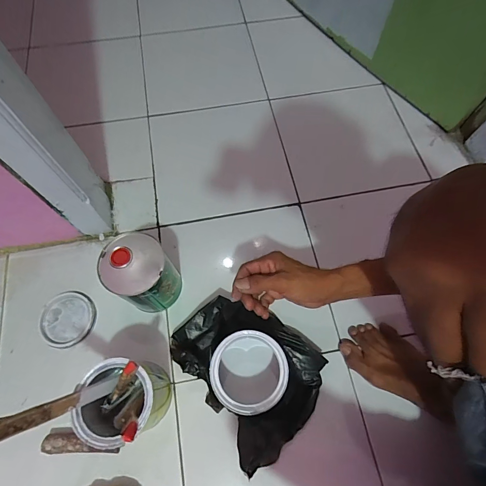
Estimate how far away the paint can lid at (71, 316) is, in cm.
56.2
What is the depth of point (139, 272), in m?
0.476
